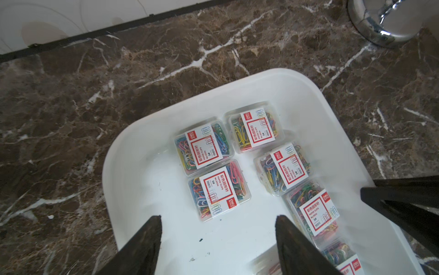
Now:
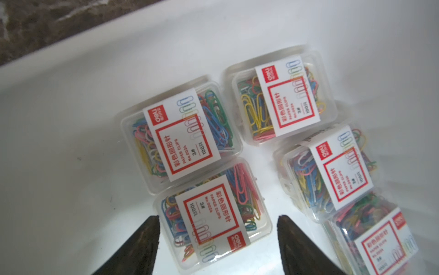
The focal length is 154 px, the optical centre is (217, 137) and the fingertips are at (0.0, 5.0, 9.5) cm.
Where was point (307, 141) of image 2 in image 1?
[270, 151]
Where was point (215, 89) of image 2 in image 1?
[220, 123]
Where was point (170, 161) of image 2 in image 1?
[197, 158]
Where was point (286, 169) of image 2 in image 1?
[259, 167]
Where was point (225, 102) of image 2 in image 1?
[225, 130]
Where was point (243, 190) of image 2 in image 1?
[235, 176]
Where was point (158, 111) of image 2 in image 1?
[192, 133]
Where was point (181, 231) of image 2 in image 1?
[202, 197]
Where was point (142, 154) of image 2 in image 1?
[180, 157]
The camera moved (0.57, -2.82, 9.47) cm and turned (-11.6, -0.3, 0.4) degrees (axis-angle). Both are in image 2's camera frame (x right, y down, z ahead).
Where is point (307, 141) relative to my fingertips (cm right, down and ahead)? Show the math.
Match in image 1: (270, 151)
Lens distortion: small
With the camera's turn undone = (270, 151) rotated by (11.6, 0.3, -0.4) degrees = (271, 119)
Disparity in x = 271 - 307 = -36 px
Pixels from centre = 271 - 217 = 54 px
Depth = (focal length * move right - pixels from centre * move ahead) / disparity = (154 * 0.57 - 54 * 9.47) / (-36) = (87.78 - 511.38) / (-36) = -423.6 / (-36) = 11.8 cm
Right of the camera = (x - centre x) * depth / focal length = (307 - 217) * 11.8 / 154 = 6.9 cm
Down from the camera = (y - centre y) * depth / focal length = (141 - 137) * 11.8 / 154 = 0.3 cm
From the fingertips = (right, down, depth) - fingertips = (6.9, 0.3, 11.8) - (0.0, 5.0, 9.5) = (6.9, -4.7, 2.3) cm
Between the fingers? no
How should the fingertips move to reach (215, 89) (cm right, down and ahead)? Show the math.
Match in image 1: (220, 123)
Lens distortion: small
With the camera's turn undone = (220, 123) rotated by (11.6, 0.3, -0.4) degrees = (221, 90)
Disparity in x = 221 - 215 = 6 px, too small to triangulate
Depth by eye ≈ 11.2 cm
Right of the camera ≈ -0.1 cm
Down from the camera ≈ -3.3 cm
From the fingertips = (right, down, depth) - fingertips = (-0.1, -3.3, 11.2) - (0.0, 5.0, 9.5) = (-0.1, -8.3, 1.7) cm
Between the fingers? no
